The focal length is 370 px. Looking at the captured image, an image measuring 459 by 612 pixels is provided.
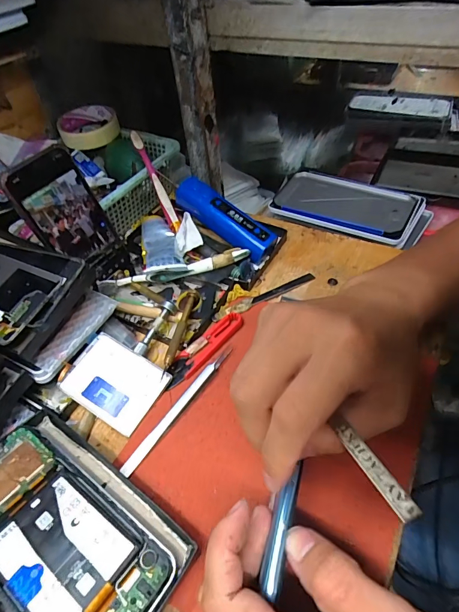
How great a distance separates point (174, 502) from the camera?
0.911 ft

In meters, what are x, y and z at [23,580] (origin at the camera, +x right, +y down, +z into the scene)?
(-0.120, 0.161, 0.222)

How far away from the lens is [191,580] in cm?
24.7

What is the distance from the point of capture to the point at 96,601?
0.22 metres

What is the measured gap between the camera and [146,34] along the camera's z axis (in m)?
0.39

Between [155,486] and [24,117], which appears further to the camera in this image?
[24,117]

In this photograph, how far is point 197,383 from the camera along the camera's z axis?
337 mm

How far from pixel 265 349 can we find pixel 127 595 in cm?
16.6

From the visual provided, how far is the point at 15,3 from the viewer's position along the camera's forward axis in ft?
1.21

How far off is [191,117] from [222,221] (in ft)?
0.39

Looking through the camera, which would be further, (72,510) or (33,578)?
(72,510)

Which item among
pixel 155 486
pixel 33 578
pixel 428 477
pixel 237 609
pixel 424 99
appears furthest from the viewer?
pixel 424 99

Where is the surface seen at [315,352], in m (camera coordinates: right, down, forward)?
(0.042, 0.023, 0.184)

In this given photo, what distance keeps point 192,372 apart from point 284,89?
2.213ft

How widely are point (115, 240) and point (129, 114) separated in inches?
22.90

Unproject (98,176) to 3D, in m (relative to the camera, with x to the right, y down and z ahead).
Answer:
(-0.171, -0.169, 0.486)

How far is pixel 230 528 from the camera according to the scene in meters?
0.18

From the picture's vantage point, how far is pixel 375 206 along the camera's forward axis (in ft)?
1.64

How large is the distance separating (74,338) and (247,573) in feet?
0.75

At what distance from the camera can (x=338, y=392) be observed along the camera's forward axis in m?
0.17

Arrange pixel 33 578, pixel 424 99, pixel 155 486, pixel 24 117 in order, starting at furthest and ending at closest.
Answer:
1. pixel 424 99
2. pixel 24 117
3. pixel 155 486
4. pixel 33 578

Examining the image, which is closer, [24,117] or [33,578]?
[33,578]

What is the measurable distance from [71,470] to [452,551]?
1.258 feet
